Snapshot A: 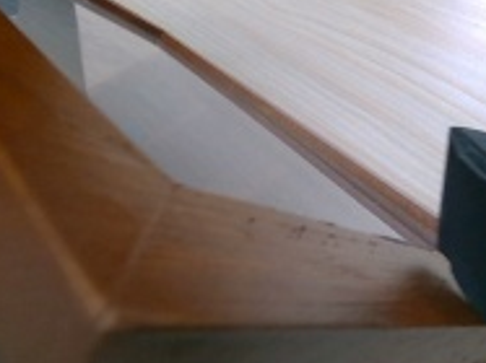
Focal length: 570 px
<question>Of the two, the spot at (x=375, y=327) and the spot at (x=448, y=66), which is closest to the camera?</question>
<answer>The spot at (x=375, y=327), I think.</answer>
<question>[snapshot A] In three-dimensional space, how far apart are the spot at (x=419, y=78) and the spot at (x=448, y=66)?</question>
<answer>The distance is about 23 mm.</answer>
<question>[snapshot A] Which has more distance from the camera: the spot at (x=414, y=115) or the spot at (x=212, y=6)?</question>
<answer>The spot at (x=212, y=6) is further away.</answer>
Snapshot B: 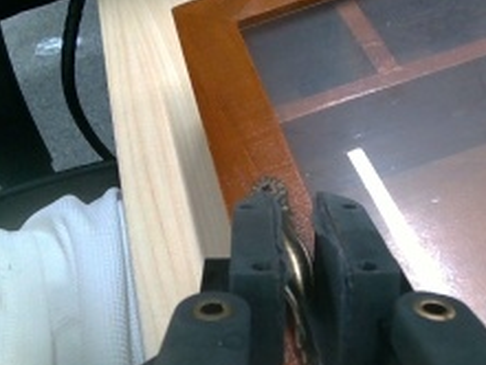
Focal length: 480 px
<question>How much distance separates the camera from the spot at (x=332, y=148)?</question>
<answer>The spot at (x=332, y=148) sits about 186 mm away.</answer>
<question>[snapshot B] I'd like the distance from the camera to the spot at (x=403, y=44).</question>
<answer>Its depth is about 208 mm.</answer>
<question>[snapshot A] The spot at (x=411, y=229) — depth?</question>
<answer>Close to 257 mm.</answer>
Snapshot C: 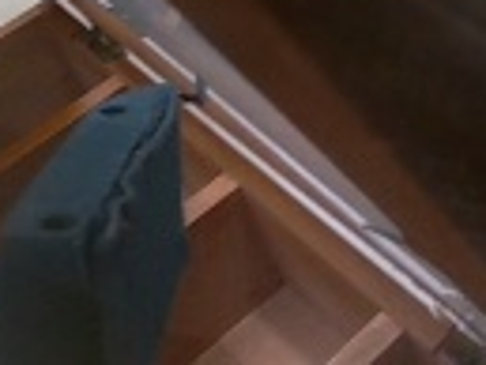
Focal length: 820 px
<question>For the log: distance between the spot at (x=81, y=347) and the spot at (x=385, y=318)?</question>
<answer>Close to 124 mm.</answer>
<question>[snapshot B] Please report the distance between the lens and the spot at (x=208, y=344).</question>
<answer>Its depth is about 62 mm.</answer>
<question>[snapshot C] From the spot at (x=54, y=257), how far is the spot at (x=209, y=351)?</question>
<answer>roughly 191 mm</answer>
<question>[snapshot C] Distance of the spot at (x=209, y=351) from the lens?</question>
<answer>256 mm from the camera.</answer>
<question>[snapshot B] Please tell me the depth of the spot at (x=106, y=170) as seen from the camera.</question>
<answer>The depth is 427 mm.</answer>
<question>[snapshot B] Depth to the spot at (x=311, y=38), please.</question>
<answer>Approximately 215 mm.</answer>
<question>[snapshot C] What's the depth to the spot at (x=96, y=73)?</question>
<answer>The camera is 305 mm from the spot at (x=96, y=73).</answer>
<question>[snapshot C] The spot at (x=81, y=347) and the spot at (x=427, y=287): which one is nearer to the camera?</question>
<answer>The spot at (x=81, y=347) is closer to the camera.</answer>
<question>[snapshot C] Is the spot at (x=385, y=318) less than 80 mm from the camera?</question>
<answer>No</answer>
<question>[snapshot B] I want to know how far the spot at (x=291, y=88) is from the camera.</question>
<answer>I'd estimate 201 mm.</answer>
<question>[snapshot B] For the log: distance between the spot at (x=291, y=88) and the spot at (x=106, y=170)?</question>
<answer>Around 268 mm, point to point.</answer>
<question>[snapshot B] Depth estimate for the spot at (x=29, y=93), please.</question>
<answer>Approximately 1444 mm.</answer>
